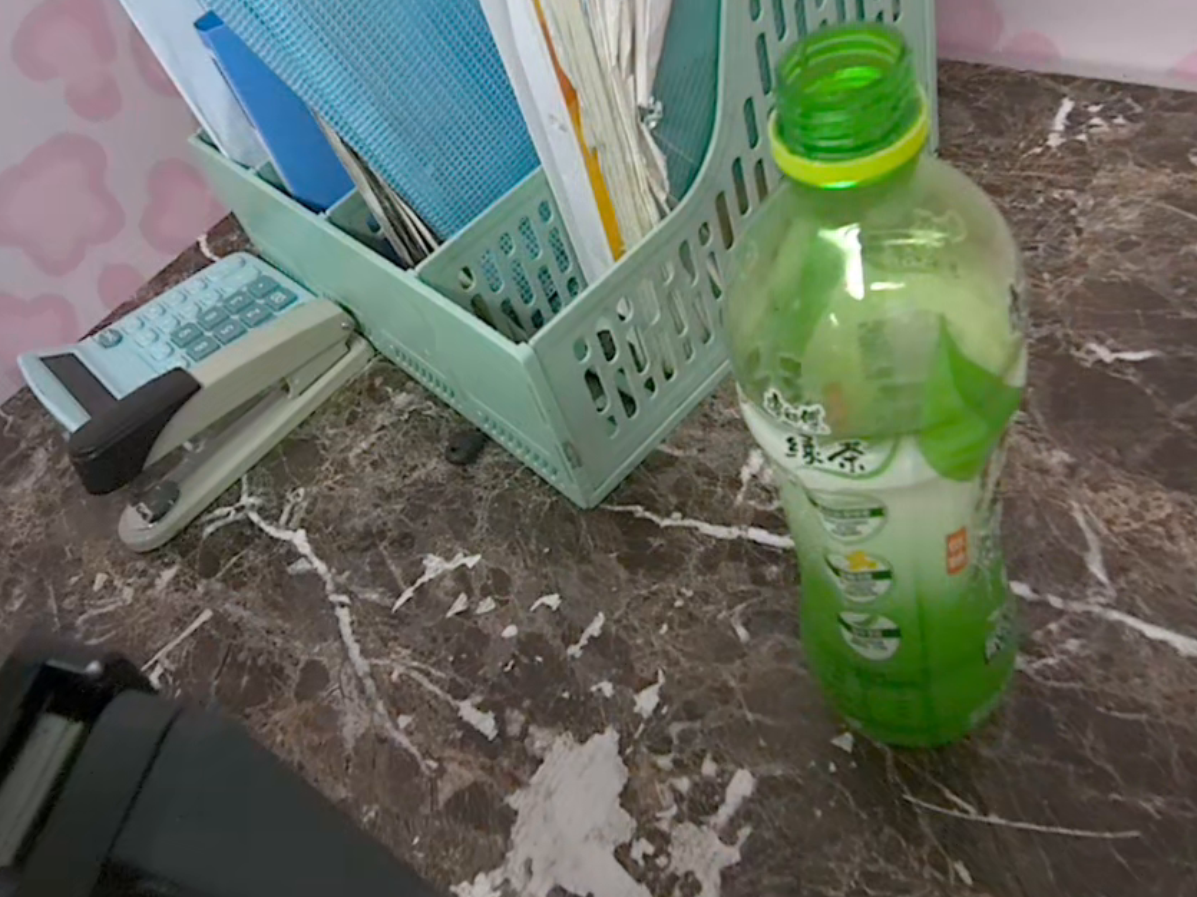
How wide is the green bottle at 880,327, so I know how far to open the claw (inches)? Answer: I'd say 2.4 inches.
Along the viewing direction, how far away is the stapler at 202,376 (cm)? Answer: Maybe 48.1 centimeters.
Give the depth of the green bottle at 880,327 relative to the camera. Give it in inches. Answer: 7.7 inches or so.
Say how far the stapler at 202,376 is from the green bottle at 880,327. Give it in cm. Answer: ~38.5 centimeters
